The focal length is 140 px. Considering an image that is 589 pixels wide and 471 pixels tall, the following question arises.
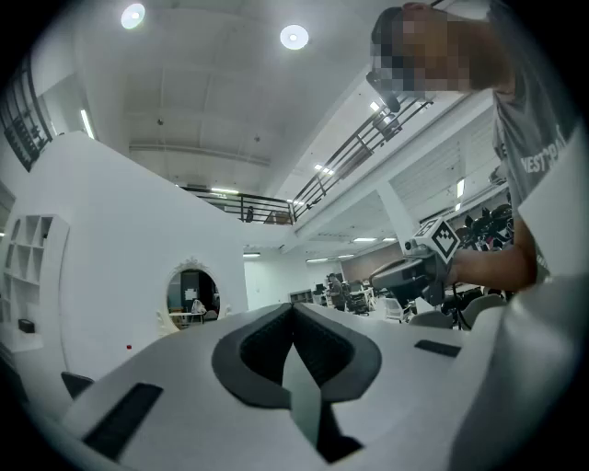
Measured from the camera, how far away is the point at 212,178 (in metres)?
5.209

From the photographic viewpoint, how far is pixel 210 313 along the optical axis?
410.5cm

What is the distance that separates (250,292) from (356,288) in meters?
3.785

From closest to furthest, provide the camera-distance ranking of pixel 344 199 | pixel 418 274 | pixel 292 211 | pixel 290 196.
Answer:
pixel 418 274 < pixel 344 199 < pixel 292 211 < pixel 290 196

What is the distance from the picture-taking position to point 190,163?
4.256m

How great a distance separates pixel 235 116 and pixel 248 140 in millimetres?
958

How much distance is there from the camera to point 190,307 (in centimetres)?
419.1

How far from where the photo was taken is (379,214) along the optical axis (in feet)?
10.361

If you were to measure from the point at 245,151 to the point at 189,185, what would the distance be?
9.974 feet

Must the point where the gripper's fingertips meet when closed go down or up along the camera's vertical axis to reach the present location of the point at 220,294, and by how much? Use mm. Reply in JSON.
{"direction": "down", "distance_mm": 457}

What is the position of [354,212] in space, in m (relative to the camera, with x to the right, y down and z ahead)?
(1.326, -0.518, 2.804)

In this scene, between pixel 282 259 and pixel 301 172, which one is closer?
pixel 282 259

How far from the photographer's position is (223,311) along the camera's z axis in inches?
40.37

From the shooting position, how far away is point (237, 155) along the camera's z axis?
14.955 feet

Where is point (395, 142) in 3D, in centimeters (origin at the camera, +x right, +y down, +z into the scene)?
(148.1, -136.3, 151.0)

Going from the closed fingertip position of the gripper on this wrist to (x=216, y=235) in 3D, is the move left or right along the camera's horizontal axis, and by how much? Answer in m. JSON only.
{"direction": "left", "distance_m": 0.755}

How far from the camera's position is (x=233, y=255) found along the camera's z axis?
1.289 metres

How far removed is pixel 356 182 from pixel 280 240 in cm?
223.9

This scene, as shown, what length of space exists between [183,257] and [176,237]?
19.8 centimetres

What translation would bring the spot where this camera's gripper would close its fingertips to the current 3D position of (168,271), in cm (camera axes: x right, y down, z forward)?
(-103.1, 24.2, 79.8)

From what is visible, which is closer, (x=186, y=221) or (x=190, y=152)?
(x=186, y=221)

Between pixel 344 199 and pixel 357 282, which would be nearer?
pixel 344 199

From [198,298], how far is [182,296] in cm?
62.7

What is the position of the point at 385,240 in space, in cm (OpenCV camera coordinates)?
(353.2, 16.7, 474.7)

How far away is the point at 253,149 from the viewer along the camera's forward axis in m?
4.509

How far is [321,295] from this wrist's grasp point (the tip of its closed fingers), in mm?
5628

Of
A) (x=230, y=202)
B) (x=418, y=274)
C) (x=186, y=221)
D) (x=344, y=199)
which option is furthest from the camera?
(x=230, y=202)
